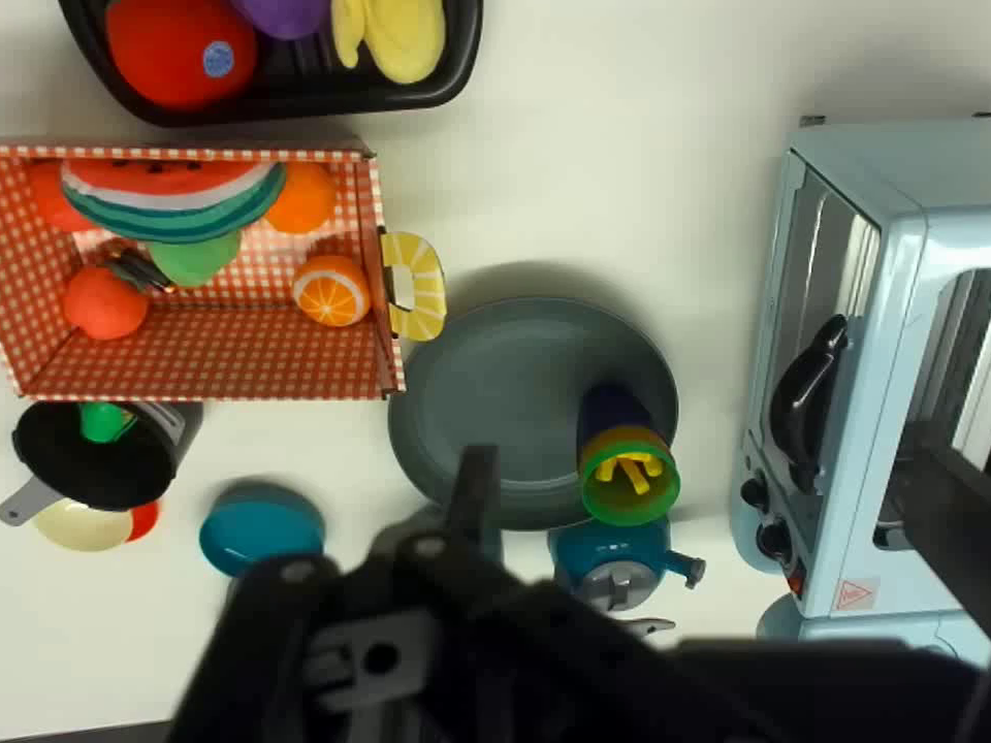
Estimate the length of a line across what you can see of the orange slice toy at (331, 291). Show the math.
Real span: about 5.3 cm
Endpoints: (331, 255), (331, 326)
Span in the image = 326 - 255 = 71 px
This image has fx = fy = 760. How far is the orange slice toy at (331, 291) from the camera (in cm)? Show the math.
Distance = focal length * real span / span in the image = 760 * 5.3 / 71 = 56.7 cm
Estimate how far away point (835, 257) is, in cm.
46.9
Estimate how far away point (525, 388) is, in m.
0.662
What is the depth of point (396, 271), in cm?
49.6
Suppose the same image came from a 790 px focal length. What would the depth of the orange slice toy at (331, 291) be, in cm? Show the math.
Distance = focal length * real span / span in the image = 790 * 5.3 / 71 = 59.0 cm
